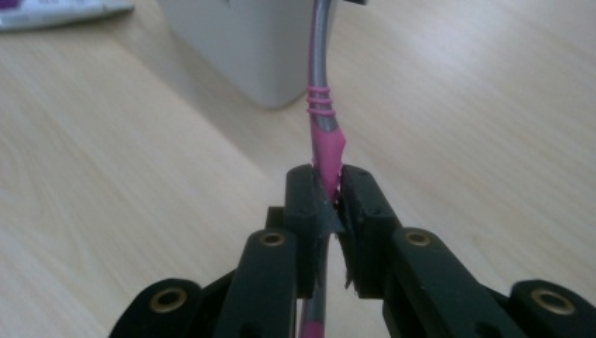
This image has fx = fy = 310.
Q1. Find the box. Give the pixel, then the depth in millimeters. Not visible? Then just say 'missing'.
A1. (239, 42), 193 mm

Q2. The spot at (146, 188) — depth? Give it in millimeters.
A2. Approximately 215 mm

Q3. Q: distance between the spot at (322, 145) and the spot at (96, 166)? Give it in millimeters.
A3. Approximately 199 mm

